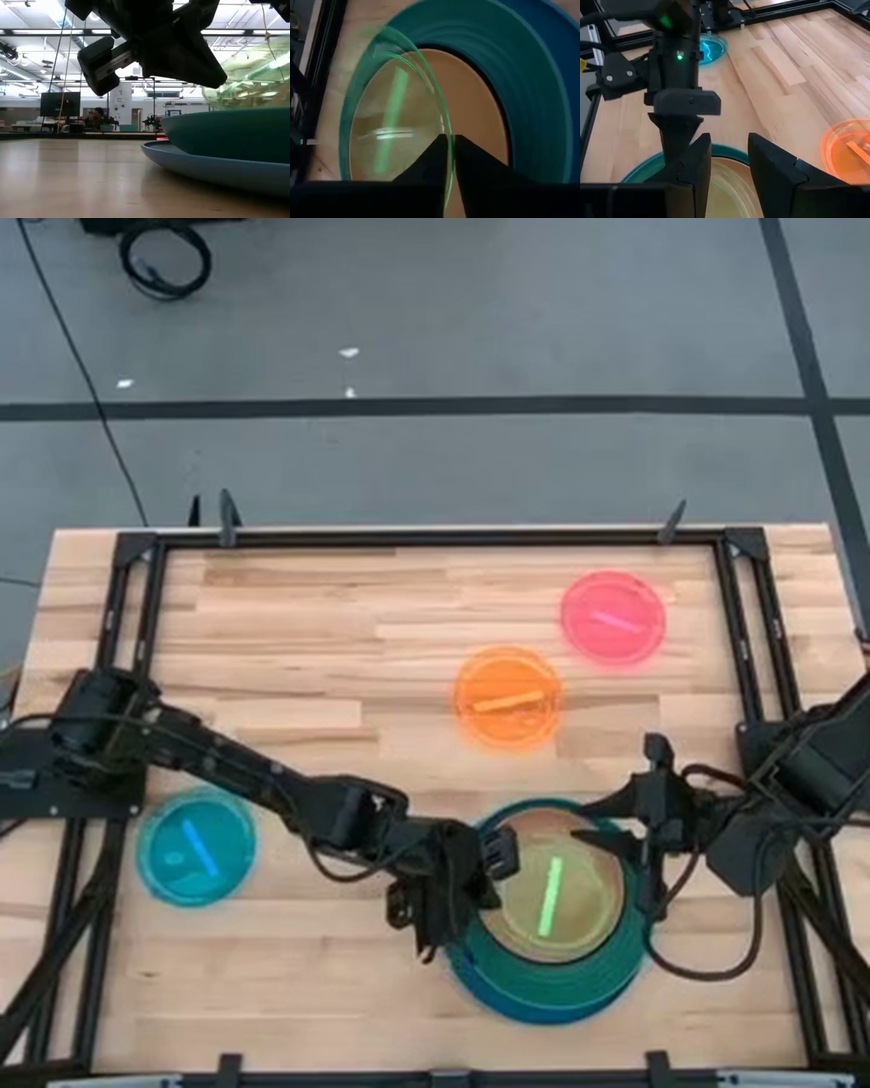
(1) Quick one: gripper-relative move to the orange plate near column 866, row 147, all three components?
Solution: Right by 0.235 metres; down by 0.123 metres; forward by 0.187 metres
